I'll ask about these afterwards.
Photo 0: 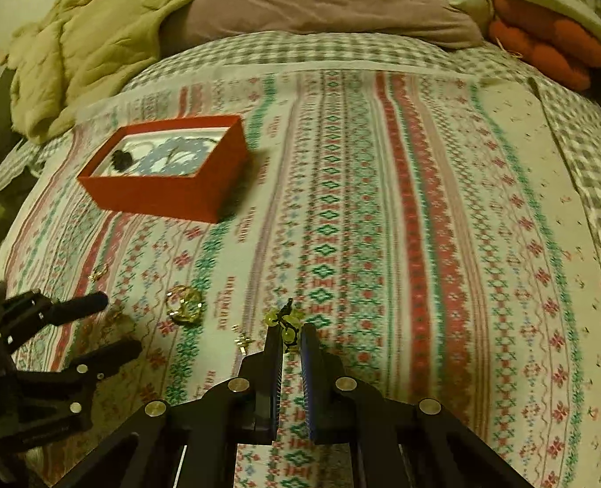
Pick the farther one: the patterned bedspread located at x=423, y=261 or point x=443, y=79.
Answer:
point x=443, y=79
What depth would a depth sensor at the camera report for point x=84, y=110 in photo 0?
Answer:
38.8 centimeters
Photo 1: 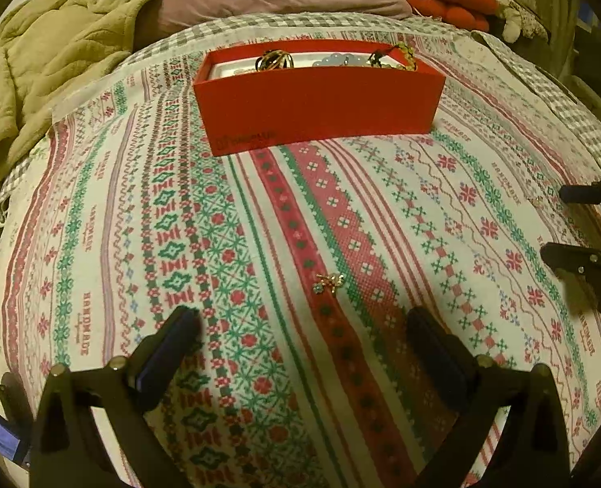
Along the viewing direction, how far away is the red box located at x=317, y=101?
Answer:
14.3 centimeters
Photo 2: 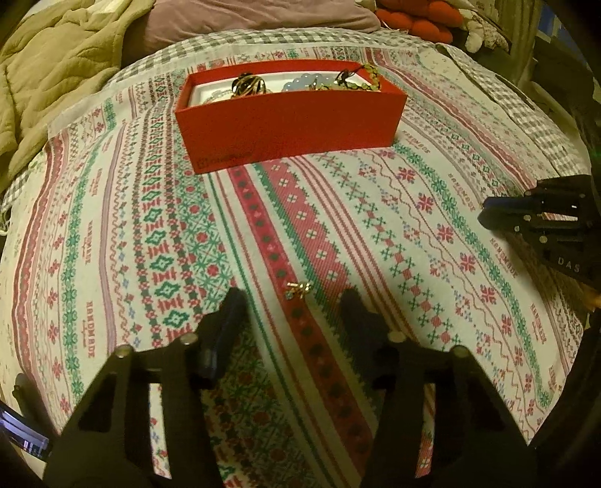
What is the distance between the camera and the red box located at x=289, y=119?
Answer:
15.0 centimeters
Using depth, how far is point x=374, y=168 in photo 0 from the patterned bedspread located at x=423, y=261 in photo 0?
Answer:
10.4 centimeters
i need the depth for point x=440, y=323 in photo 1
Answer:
9.8 centimeters
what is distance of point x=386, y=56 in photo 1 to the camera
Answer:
18.7 centimeters
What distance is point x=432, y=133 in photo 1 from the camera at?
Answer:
17.9 centimeters
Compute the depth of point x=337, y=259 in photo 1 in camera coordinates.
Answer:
12.0 centimeters
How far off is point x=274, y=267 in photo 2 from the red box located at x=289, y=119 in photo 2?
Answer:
10.3 centimeters
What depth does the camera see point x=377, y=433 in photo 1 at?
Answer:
7.4 centimeters
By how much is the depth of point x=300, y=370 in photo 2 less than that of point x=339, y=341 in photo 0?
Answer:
6.6 centimeters
